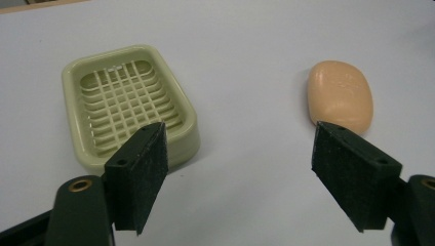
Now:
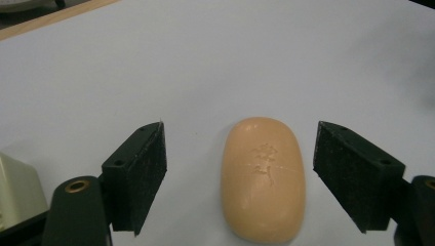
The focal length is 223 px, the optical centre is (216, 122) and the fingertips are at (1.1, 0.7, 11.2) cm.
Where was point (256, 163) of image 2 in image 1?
[336, 86]
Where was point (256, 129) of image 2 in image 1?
[333, 67]
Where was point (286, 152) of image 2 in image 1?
[358, 82]
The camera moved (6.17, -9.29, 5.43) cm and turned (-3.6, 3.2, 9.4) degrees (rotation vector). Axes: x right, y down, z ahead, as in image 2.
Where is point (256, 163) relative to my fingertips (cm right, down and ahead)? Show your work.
In image 1: (336, 86)
Lens distortion: small
With the camera's turn undone = (336, 86) rotated by (3.6, -3.2, -9.4) degrees = (314, 55)
Shift in y = 55 − 163 = -108 px
Pixels from centre = 55 − 122 = -67 px
Depth = (focal length × move down − pixels from centre × move ahead) ÷ shift = (223 × (-9.29) − (-67) × 5.43) ÷ (-108) = (-2071.67 − (-363.81)) ÷ (-108) = -1707.86 ÷ (-108) = 15.8 cm
Right of the camera = (x − centre x) × depth ÷ focal length = (256 − 216) × 15.8 ÷ 223 = 2.8 cm
Down from the camera = (y − centre y) × depth ÷ focal length = (163 − 122) × 15.8 ÷ 223 = 2.9 cm
From the fingertips = (right, down, depth) − fingertips = (2.8, 2.9, 15.8) − (1.1, 0.7, 11.2) = (1.7, 2.2, 4.6) cm
Between the fingers? no
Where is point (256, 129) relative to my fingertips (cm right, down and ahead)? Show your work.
In image 1: (333, 67)
Lens distortion: small
With the camera's turn undone = (333, 67) rotated by (3.6, -3.2, -9.4) degrees = (308, 36)
Shift in y = 36 − 129 = -93 px
Pixels from centre = 36 − 122 = -86 px
Depth = (focal length × move down − pixels from centre × move ahead) ÷ shift = (223 × (-9.29) − (-86) × 5.43) ÷ (-93) = (-2071.67 − (-466.98)) ÷ (-93) = -1604.69 ÷ (-93) = 17.3 cm
Right of the camera = (x − centre x) × depth ÷ focal length = (256 − 216) × 17.3 ÷ 223 = 3.1 cm
Down from the camera = (y − centre y) × depth ÷ focal length = (129 − 122) × 17.3 ÷ 223 = 0.5 cm
From the fingertips = (right, down, depth) − fingertips = (3.1, 0.5, 17.3) − (1.1, 0.7, 11.2) = (2.0, -0.2, 6.1) cm
Between the fingers? no
